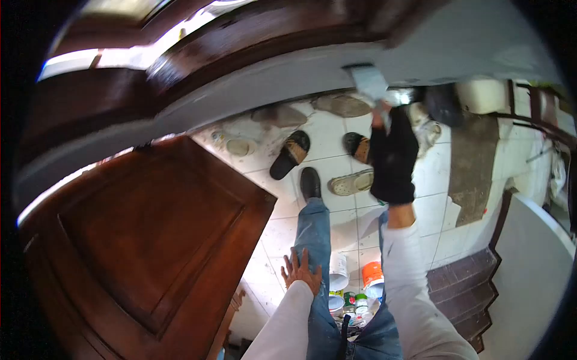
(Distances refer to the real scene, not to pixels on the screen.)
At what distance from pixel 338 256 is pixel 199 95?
1077mm

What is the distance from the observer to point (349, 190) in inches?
35.07

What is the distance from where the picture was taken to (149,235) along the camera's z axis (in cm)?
35.7

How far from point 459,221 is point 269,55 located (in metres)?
1.416

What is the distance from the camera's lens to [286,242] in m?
1.139

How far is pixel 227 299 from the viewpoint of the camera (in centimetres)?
35.9

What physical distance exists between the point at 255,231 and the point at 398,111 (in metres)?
0.807

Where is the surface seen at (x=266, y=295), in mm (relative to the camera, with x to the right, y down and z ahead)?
(-288, 909, 1398)

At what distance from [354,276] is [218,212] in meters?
1.184

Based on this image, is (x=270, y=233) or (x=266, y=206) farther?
(x=270, y=233)

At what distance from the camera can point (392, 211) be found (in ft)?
1.012

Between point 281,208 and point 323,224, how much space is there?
0.328 m

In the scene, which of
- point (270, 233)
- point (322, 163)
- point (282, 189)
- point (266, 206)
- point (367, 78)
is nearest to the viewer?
point (367, 78)

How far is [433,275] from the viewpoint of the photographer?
1062 mm

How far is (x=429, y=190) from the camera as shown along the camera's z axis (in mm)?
847

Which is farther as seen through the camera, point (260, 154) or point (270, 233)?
point (270, 233)

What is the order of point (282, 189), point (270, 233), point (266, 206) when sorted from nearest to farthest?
point (266, 206), point (282, 189), point (270, 233)

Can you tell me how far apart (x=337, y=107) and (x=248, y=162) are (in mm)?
517

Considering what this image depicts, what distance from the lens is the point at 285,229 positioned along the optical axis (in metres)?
1.109

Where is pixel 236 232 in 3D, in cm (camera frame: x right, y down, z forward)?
(-20.5, 13.4, 55.6)

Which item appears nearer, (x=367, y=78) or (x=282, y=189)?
(x=367, y=78)

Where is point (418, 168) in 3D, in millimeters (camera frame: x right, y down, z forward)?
(613, -114, 816)

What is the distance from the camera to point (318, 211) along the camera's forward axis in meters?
0.834
